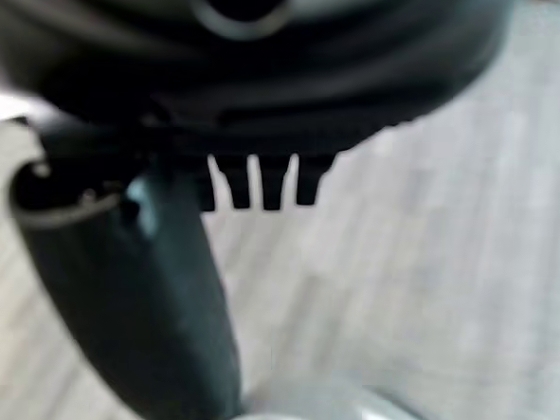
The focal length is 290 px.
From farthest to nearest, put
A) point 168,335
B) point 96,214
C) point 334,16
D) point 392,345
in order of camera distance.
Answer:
point 392,345 → point 168,335 → point 96,214 → point 334,16

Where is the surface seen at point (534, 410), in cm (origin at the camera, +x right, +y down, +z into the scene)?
(43.6, 34.3, 49.1)

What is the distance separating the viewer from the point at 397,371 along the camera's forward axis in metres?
0.541

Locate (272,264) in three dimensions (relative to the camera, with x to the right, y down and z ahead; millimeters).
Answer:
(-18, 125, 655)

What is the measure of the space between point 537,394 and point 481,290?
0.186 m

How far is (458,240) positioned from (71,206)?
70.0 cm

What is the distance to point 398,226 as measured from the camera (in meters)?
0.650

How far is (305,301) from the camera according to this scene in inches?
24.12

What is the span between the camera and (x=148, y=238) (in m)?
0.073

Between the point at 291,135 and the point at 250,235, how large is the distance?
63.2cm

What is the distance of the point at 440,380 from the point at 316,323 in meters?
0.236

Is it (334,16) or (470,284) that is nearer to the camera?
(334,16)

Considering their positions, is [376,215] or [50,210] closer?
[50,210]

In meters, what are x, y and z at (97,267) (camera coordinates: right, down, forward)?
(-0.046, 0.015, 0.070)

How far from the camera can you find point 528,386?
507 millimetres

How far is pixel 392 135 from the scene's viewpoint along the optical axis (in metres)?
0.749

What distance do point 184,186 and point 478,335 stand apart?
65.9 cm

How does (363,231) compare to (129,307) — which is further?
(363,231)

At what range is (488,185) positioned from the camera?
665mm

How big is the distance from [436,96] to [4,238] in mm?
1092

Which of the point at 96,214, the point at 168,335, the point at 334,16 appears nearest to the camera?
the point at 334,16

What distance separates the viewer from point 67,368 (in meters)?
0.621

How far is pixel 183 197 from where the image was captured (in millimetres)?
85
